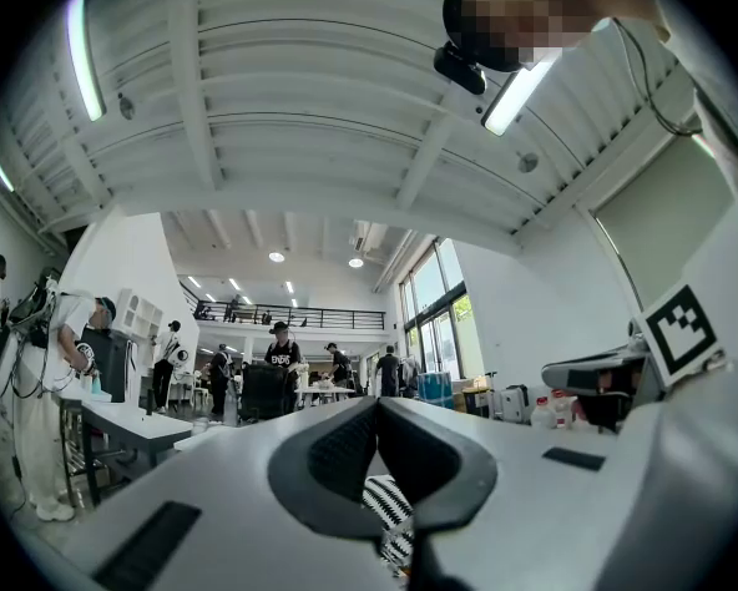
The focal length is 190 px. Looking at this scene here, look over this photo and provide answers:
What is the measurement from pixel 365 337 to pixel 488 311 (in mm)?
4632

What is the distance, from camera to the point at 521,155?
1.106 m

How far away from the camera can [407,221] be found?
6.359 feet

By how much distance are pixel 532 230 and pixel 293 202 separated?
3095 millimetres

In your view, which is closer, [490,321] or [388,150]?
[388,150]

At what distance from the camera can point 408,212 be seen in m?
1.892

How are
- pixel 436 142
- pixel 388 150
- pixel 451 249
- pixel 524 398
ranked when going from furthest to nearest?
pixel 451 249 > pixel 524 398 > pixel 388 150 > pixel 436 142

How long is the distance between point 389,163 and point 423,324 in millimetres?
4826

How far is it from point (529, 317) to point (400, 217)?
2.264 metres

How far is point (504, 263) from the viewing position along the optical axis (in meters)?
2.656

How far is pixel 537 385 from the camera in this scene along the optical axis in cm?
182.0

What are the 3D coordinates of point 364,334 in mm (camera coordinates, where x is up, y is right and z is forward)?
(-1445, -165, 6791)

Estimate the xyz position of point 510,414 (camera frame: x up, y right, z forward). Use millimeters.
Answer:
(-1456, 1739, 1720)

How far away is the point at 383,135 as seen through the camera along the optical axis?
1.331 meters

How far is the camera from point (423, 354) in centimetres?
544.7

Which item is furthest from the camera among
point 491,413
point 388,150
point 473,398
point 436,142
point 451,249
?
point 451,249

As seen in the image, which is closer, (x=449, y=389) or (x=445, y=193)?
(x=445, y=193)

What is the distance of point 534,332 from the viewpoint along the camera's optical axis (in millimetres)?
2064

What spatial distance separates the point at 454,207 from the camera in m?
2.050

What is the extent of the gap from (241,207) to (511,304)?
146.46 inches

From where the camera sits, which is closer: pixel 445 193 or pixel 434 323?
pixel 445 193

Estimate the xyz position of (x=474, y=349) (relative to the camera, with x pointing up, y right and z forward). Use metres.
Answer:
(-1.136, 2.222, 3.546)

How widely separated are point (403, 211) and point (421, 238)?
3767 millimetres
